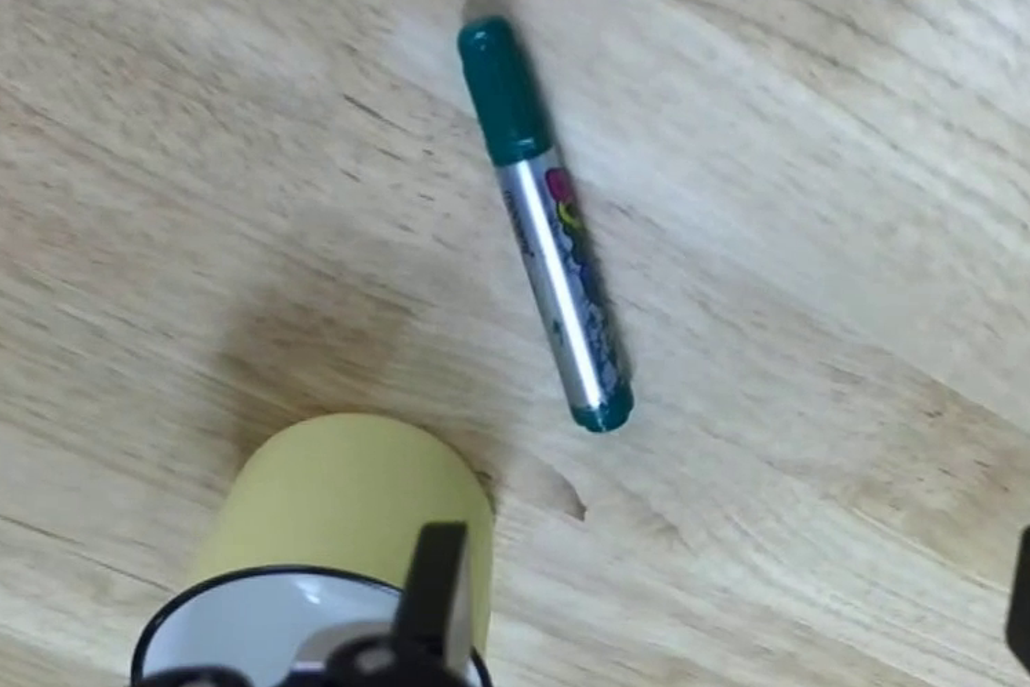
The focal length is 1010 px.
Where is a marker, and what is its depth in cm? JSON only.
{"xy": [553, 229], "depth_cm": 26.9}
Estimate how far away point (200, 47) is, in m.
0.261
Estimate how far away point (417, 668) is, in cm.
11.3
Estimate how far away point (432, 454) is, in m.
0.309
